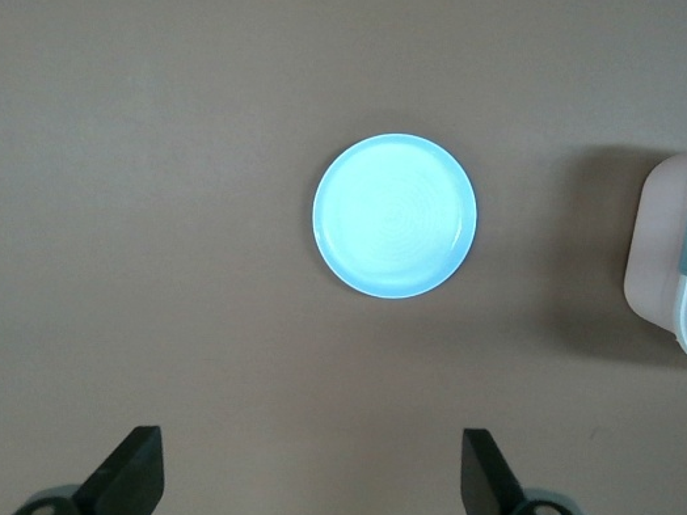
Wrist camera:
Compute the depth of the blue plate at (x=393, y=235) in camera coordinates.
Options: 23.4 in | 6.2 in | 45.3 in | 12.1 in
23.4 in
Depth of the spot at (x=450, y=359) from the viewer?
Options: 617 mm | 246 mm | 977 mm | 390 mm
617 mm
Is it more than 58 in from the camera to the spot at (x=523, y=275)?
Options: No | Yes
No
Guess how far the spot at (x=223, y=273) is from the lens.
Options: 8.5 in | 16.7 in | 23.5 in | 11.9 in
23.5 in
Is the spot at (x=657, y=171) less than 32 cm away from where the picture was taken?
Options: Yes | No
No
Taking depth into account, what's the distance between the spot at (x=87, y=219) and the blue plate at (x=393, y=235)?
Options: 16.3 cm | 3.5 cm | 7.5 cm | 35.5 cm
35.5 cm
